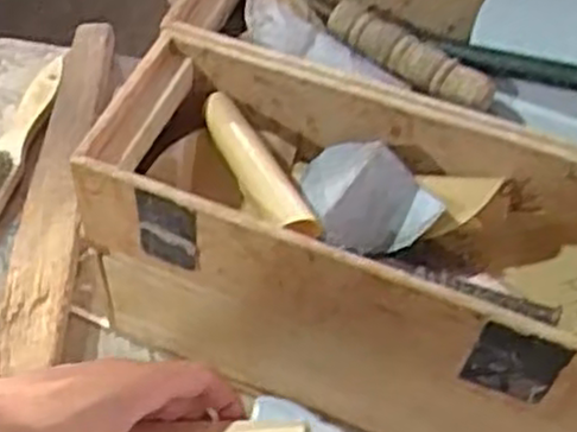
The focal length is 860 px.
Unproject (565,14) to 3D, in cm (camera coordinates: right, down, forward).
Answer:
(16.4, -12.0, 55.1)

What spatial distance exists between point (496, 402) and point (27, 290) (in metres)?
0.310

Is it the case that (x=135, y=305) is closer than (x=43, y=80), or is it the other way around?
(x=135, y=305)

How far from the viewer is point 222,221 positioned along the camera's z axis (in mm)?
436

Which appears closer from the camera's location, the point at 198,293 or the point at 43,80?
the point at 198,293

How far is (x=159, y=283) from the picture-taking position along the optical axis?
0.508 m

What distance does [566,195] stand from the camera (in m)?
0.495

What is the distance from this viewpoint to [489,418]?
0.478 metres

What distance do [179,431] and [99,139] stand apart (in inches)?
6.45

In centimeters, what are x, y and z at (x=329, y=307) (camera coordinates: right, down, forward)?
(2.1, 4.9, 45.8)

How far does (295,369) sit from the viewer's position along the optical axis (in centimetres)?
53.5

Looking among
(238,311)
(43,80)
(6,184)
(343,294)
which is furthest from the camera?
(43,80)

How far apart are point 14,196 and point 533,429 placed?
0.399 metres

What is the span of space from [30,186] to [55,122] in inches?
2.66

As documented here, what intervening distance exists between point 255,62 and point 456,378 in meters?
0.212

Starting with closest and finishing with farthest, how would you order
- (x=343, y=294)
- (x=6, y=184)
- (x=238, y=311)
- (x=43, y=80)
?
(x=343, y=294), (x=238, y=311), (x=6, y=184), (x=43, y=80)

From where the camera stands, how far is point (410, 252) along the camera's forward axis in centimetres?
49.2

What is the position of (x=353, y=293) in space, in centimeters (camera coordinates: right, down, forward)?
(3.2, 3.9, 43.8)

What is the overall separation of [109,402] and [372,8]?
340 millimetres

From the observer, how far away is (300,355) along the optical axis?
51.5 centimetres

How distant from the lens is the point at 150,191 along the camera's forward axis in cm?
44.2

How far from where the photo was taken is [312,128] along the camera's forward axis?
52.9cm
